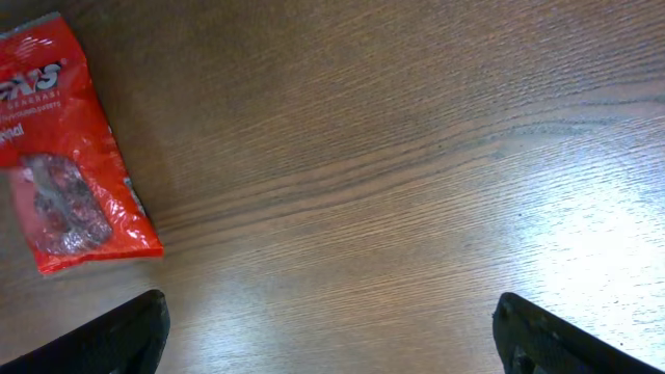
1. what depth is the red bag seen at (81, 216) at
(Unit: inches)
9.4
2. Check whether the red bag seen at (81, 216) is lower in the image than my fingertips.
no
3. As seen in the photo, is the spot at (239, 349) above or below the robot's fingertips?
below
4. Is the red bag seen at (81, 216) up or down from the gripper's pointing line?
down
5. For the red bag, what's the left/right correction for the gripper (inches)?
7.0 left
